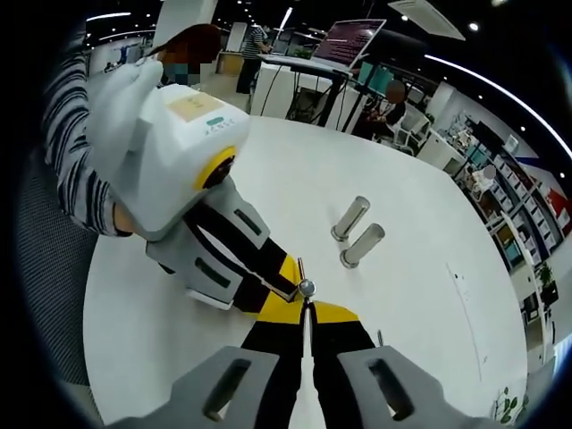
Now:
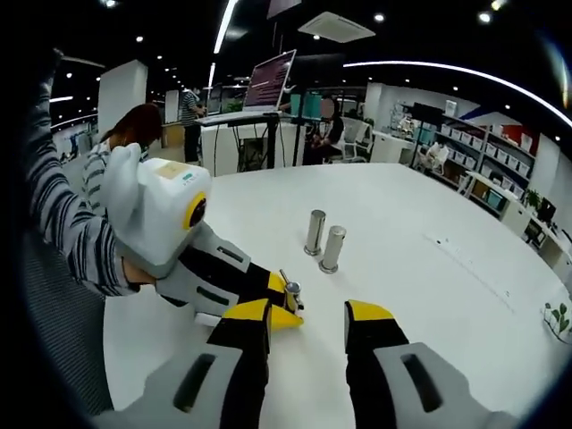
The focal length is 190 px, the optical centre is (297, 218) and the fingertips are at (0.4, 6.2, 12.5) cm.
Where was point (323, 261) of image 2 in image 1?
[347, 252]
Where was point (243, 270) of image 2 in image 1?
[257, 246]
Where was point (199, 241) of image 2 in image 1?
[215, 198]
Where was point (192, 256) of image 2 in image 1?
[200, 216]
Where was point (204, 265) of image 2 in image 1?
[212, 229]
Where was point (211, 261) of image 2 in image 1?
[223, 225]
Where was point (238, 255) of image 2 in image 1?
[256, 225]
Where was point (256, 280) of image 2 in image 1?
[269, 261]
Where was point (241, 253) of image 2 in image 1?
[261, 223]
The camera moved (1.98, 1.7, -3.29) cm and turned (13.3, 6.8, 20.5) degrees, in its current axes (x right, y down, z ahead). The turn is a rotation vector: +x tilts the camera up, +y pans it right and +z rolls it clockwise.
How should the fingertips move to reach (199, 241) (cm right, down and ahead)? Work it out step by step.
In image 1: (215, 198)
Lens distortion: small
Without the rotation = (215, 198) rotated by (-13.3, -6.8, -20.5) degrees = (191, 279)
Shift in y = 279 - 241 = 38 px
Pixels from centre = 279 - 218 = 61 px
Depth = (focal length × move down - pixels from centre × move ahead) / shift = (190 × 1.7 - 61 × (-3.29)) / 38 = (323 - (-200.69)) / 38 = 523.69 / 38 = 13.8 cm
Right of the camera ≈ -7.9 cm
Down from the camera ≈ 1.9 cm
From the fingertips = (right, down, depth) - fingertips = (-7.9, 1.9, 13.8) - (0.4, 6.2, 12.5) = (-8.3, -4.3, 1.3) cm
Would closing now pinch that exact spot? no
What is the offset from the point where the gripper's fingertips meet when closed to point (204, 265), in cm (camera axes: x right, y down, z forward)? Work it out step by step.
In image 1: (212, 229)
Lens distortion: too large to triangulate
Depth ≈ 14.9 cm
Right of the camera ≈ -8.3 cm
Down from the camera ≈ 4.2 cm
From the fingertips = (right, down, depth) - fingertips = (-8.3, 4.2, 14.9) - (0.4, 6.2, 12.5) = (-8.7, -2.0, 2.4) cm
Would closing now pinch that exact spot? no
